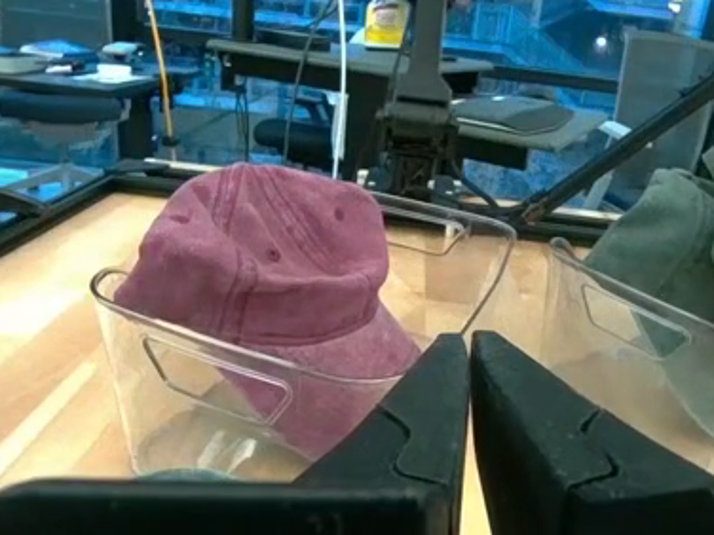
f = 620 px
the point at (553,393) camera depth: 7.8 centimetres
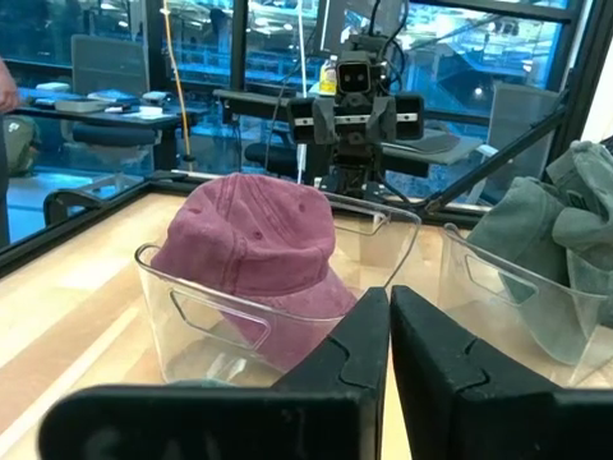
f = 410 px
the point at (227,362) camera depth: 29.5 centimetres
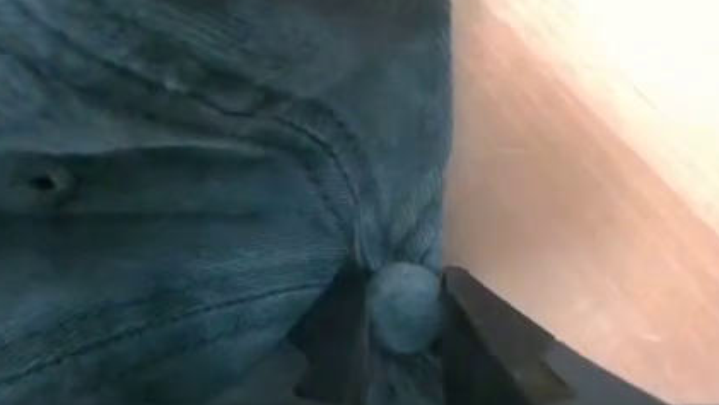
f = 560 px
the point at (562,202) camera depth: 10.9 centimetres
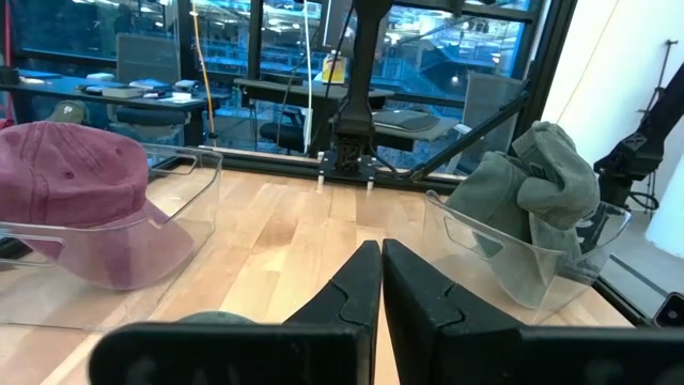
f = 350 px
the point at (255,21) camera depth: 119.0 centimetres
